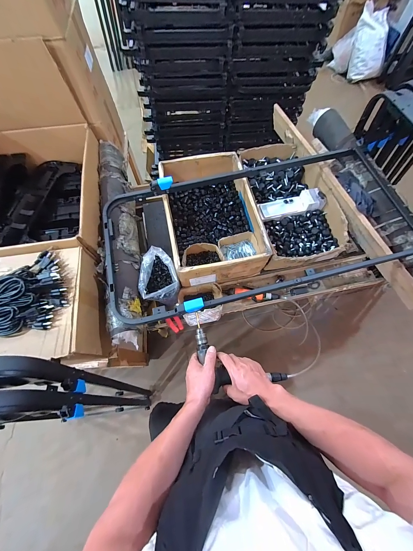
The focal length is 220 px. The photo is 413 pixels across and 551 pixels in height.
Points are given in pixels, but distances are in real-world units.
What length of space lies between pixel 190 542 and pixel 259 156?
1.22 m

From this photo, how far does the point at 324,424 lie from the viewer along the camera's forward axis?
41.5cm

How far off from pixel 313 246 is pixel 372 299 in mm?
1016

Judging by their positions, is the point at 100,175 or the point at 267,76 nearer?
the point at 100,175

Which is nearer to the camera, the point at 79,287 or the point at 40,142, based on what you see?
the point at 79,287

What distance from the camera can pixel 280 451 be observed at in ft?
1.12

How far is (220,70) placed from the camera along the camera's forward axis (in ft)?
4.00

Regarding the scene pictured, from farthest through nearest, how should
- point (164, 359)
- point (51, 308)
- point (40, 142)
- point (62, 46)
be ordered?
point (164, 359) > point (40, 142) > point (62, 46) > point (51, 308)

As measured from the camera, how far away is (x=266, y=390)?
19.62 inches

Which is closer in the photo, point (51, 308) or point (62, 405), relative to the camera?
point (62, 405)

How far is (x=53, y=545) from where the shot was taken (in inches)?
45.39

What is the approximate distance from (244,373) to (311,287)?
0.59m

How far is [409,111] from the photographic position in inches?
29.75

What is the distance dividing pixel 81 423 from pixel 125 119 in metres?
2.77

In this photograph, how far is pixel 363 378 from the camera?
1.61 meters

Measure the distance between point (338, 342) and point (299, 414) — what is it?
1505 millimetres

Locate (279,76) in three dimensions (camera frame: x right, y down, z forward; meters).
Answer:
(0.516, -1.401, 1.517)

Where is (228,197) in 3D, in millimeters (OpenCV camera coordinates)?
(103, -362, 1000)

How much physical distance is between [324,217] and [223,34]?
1061mm

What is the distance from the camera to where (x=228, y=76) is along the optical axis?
122.7cm

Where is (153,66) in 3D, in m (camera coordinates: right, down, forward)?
(-0.300, -1.196, 1.232)

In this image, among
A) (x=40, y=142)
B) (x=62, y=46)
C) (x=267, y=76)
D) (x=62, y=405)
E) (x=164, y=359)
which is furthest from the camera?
(x=267, y=76)

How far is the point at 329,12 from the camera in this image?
3.664 feet
